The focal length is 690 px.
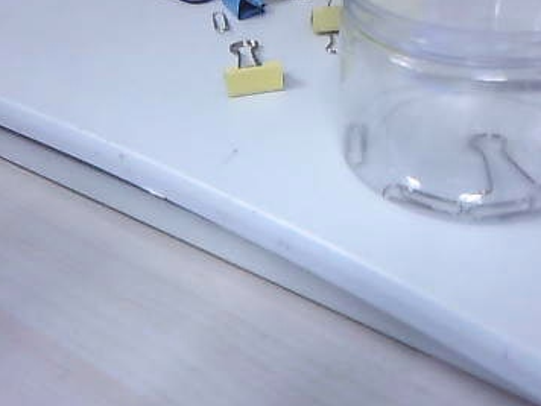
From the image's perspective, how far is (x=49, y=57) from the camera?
13.66 inches

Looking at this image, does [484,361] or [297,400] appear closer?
[484,361]

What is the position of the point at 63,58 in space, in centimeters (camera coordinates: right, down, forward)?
(-10.3, -7.2, 34.5)

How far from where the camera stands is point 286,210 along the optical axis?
243 mm

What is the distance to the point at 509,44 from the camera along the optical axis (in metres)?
0.204

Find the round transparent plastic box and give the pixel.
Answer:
(493,76)

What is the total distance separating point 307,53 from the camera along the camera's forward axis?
1.091ft

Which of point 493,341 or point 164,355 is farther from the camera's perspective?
point 164,355

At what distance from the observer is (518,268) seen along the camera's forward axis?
214 mm

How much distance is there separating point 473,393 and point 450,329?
0.057 m

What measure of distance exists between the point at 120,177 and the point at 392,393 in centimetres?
13.8

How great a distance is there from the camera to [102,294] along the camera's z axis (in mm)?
297

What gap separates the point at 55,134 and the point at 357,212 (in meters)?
0.141

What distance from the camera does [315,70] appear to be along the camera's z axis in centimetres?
31.9

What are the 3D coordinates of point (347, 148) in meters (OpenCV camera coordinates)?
(0.029, -0.021, 0.264)

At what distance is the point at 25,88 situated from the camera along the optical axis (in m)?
0.322

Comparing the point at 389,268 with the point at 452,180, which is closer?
the point at 389,268

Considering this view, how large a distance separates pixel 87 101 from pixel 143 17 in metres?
0.086
